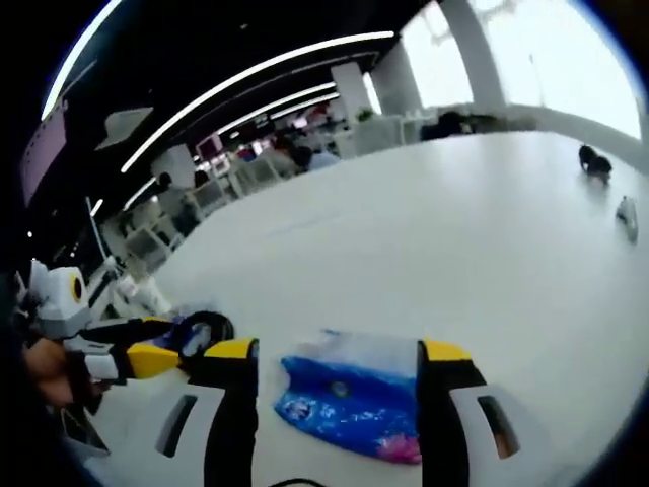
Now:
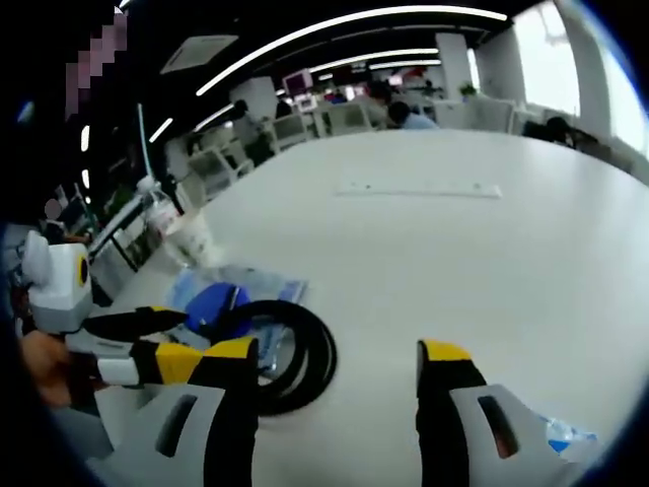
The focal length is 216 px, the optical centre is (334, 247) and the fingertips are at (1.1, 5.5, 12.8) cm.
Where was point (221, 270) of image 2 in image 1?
[174, 312]
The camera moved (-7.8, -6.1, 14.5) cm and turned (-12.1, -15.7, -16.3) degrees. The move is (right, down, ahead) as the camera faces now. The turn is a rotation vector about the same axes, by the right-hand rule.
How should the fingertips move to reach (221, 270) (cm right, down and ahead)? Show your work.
Same point in image 1: (174, 312)
Lens distortion: too large to triangulate
Estimated depth ≈ 26.2 cm
Right of the camera ≈ -15.2 cm
Down from the camera ≈ 3.1 cm
From the fingertips = (right, down, depth) - fingertips = (-15.2, 3.1, 26.2) - (1.1, 5.5, 12.8) = (-16.3, -2.4, 13.4) cm
Is that point where the fingertips would close? no
